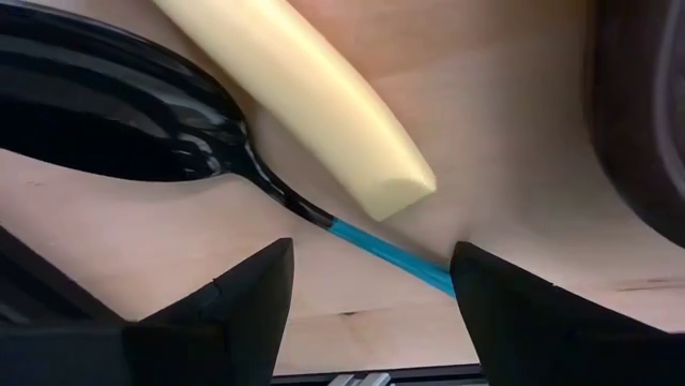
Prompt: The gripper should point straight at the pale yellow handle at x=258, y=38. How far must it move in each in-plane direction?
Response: 0.027 meters left and 0.061 meters up

